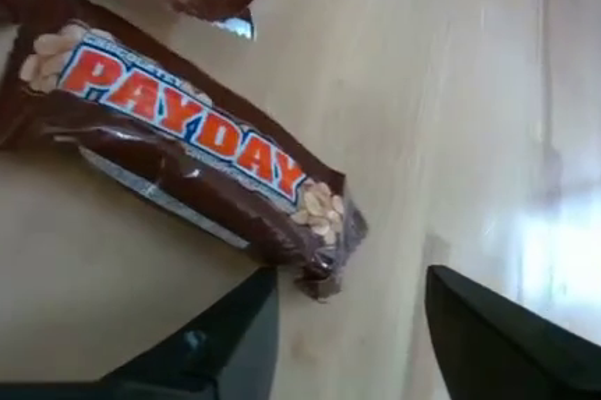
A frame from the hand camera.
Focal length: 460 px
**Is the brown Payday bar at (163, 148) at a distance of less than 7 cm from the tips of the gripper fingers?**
yes

